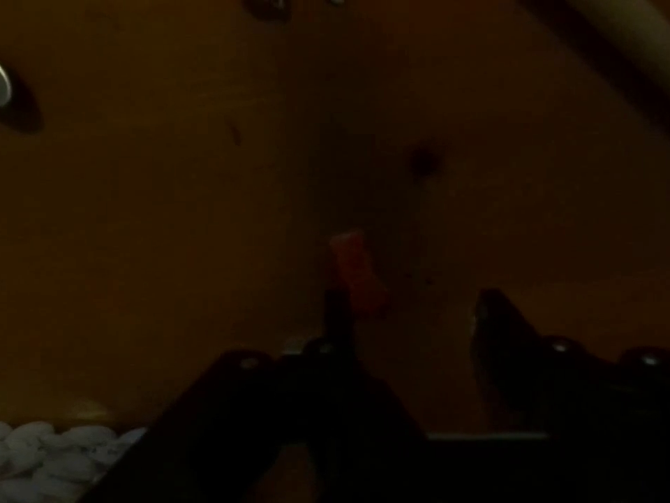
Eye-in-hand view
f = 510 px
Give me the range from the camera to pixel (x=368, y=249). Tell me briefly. Depth: 17 cm.
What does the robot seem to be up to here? Possibly reaching for a small red object
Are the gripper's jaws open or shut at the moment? The gripper is open, with a gap between its two dark fingers.
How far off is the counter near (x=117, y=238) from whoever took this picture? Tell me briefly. 17 cm.
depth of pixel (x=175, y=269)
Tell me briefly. Approximately 17 cm.
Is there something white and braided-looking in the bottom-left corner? Yes, a white, braided-looking item is partly visible there.
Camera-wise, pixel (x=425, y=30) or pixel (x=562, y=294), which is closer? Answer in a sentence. It's pixel (x=425, y=30).
